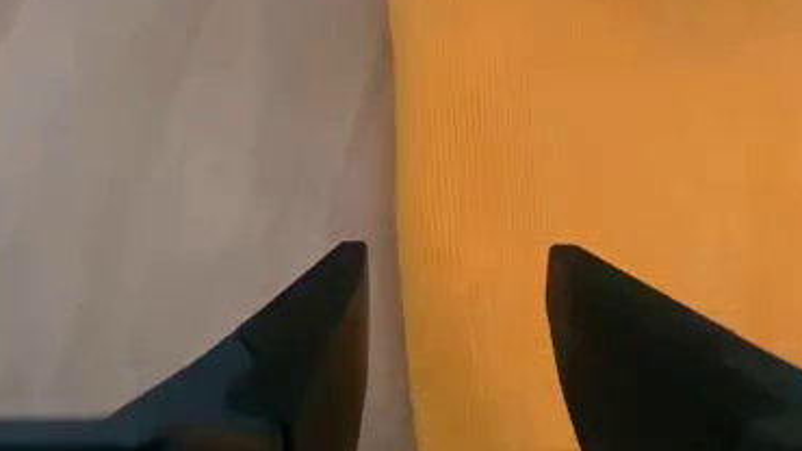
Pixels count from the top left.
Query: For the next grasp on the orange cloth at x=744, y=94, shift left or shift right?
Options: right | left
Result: right
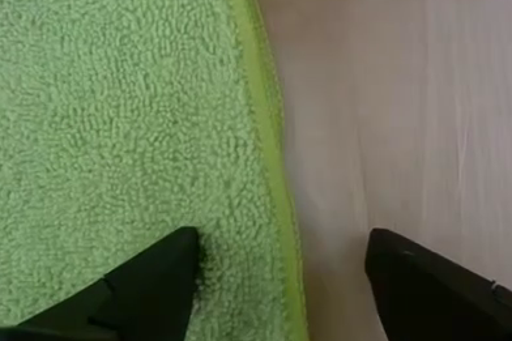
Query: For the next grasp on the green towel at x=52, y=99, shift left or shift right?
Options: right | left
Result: left
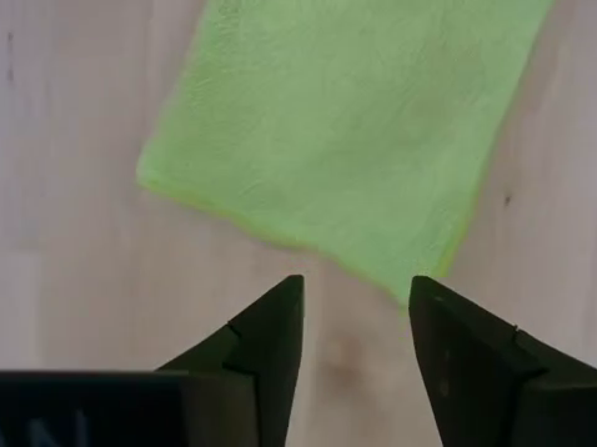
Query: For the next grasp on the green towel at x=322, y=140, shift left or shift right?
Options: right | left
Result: left
